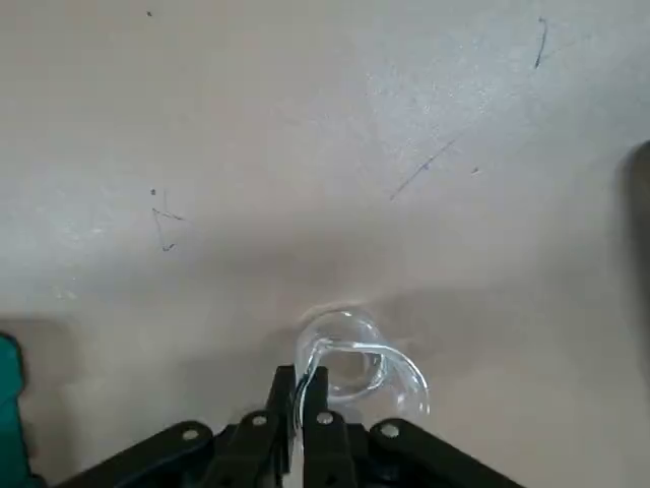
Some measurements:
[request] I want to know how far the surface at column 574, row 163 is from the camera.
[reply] 18.2 centimeters
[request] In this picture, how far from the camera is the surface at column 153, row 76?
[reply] 18.5 centimeters
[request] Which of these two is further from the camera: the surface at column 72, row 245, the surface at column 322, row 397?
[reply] The surface at column 72, row 245
